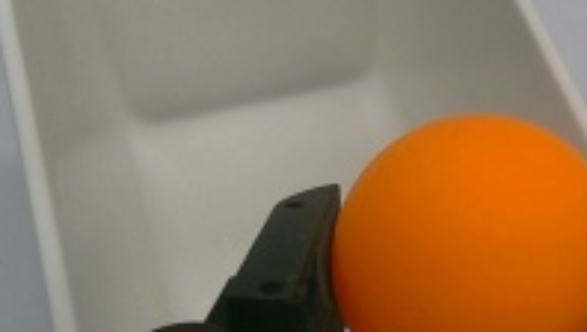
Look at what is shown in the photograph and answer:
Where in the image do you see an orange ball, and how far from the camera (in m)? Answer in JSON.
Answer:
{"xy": [481, 259], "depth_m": 0.078}

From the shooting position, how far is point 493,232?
0.259ft

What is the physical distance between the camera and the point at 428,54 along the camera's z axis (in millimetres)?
186

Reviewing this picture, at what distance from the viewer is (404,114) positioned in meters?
0.221

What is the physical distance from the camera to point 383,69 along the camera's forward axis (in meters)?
0.228

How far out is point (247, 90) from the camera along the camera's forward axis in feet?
0.758

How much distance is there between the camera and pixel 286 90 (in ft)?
0.767

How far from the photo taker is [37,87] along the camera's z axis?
0.140m

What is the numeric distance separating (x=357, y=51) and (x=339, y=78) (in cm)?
1.3

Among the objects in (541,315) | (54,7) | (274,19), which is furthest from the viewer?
(274,19)

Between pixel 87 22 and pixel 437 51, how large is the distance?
0.321 ft

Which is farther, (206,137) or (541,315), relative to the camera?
(206,137)

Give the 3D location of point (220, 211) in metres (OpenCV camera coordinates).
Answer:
(-0.023, 0.015, 0.218)

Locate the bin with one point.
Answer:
[75,117]

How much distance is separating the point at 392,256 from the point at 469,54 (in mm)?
87

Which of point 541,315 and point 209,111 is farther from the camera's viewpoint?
point 209,111

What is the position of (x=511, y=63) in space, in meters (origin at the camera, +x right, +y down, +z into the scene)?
(0.047, -0.022, 0.135)

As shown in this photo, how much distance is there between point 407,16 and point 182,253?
0.102m

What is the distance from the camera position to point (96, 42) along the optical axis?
20.2 centimetres
